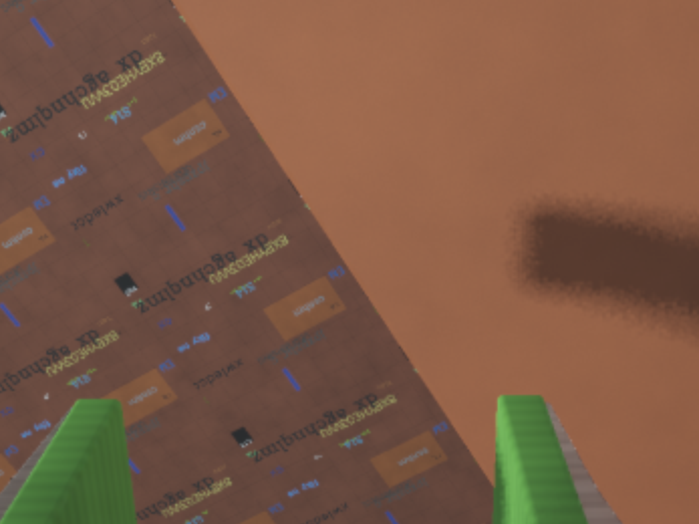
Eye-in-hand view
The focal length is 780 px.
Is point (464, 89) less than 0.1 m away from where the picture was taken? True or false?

false

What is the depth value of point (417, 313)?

The camera is 23.0 cm from point (417, 313).

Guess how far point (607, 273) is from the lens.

Around 22.2 cm.

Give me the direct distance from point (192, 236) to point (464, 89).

About 95.5 cm.

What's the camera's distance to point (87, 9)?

It's 100.0 cm away.

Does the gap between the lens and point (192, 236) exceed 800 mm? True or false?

true

